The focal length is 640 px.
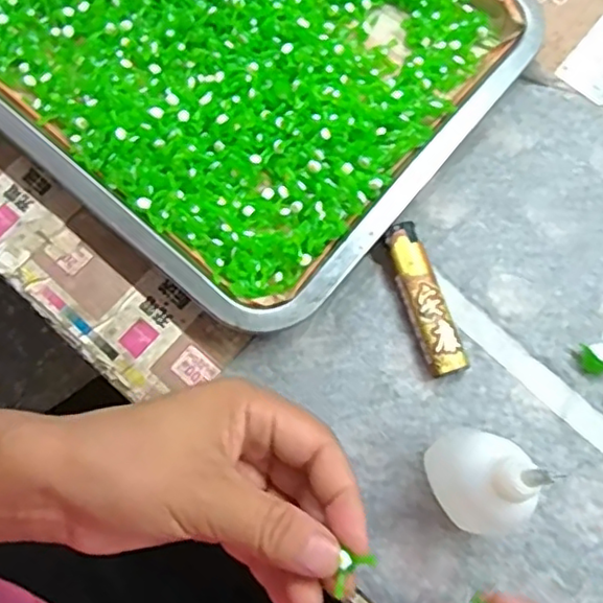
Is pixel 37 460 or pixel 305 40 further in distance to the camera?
pixel 305 40

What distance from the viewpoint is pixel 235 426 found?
0.264m

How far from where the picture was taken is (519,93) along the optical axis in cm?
36.4

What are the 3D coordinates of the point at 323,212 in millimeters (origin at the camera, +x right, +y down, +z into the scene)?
(11, -47, 328)

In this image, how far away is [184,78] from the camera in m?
0.352

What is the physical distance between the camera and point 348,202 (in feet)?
1.074

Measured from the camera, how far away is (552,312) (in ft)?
1.099

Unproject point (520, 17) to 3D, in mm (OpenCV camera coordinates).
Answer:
(125, -162, 354)

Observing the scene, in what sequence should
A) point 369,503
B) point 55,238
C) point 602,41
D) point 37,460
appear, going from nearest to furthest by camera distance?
point 37,460
point 369,503
point 55,238
point 602,41

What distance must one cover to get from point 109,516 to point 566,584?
0.209 metres

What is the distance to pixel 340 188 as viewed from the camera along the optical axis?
12.89 inches

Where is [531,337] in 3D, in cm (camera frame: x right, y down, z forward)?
(11.7, 1.7, 33.2)

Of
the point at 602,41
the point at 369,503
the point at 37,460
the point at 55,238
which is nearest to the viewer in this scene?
the point at 37,460

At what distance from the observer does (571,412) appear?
32.5 centimetres

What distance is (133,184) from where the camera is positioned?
329 mm

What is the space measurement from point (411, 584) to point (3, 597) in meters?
0.213

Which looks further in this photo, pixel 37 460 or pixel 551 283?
pixel 551 283

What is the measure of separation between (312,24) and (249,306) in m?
0.171

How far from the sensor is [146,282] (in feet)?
1.102

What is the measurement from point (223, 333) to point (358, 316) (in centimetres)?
7.0

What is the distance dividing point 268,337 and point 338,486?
0.092 metres

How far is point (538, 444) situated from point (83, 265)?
0.249m

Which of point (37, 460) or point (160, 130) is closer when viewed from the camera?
point (37, 460)
